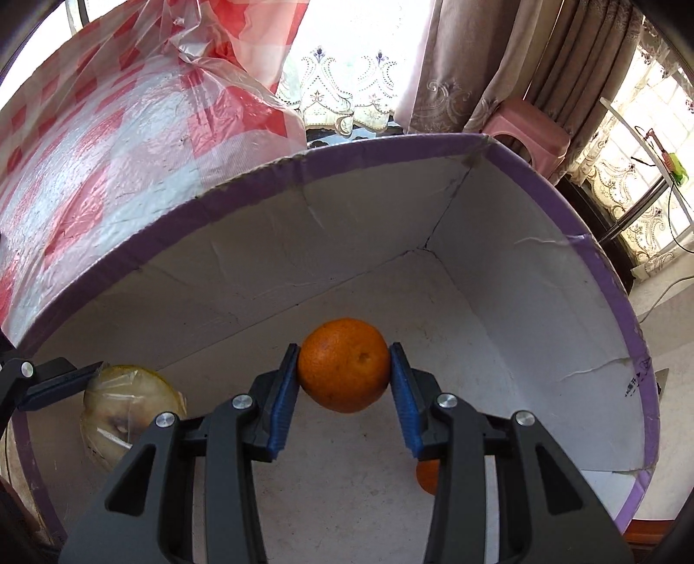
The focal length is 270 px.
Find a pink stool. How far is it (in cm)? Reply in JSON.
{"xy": [516, 118], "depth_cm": 59.9}
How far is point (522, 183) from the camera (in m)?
0.11
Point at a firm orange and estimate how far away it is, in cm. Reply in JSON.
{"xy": [343, 367], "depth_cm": 9.8}
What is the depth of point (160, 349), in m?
0.14
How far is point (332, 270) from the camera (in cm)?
17.6
